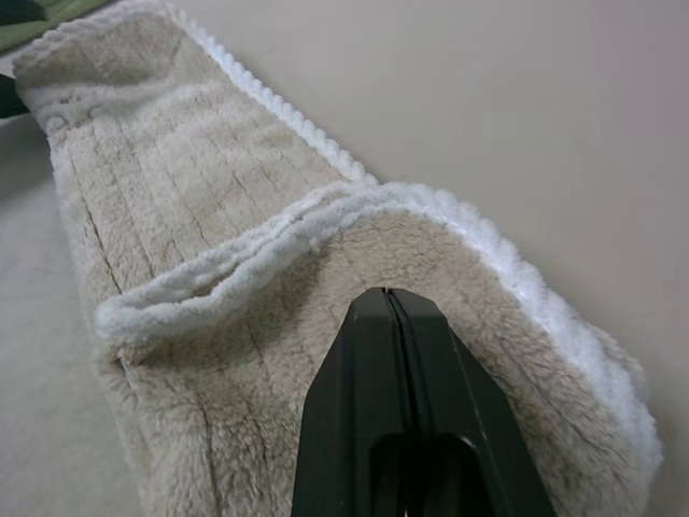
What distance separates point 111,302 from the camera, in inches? That's 3.6 in.
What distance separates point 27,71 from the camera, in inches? That's 7.3 in.
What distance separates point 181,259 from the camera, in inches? That's 4.8 in.
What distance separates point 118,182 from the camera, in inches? That's 6.0 in.
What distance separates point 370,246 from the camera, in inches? That's 4.2 in.
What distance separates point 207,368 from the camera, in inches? That's 3.6 in.
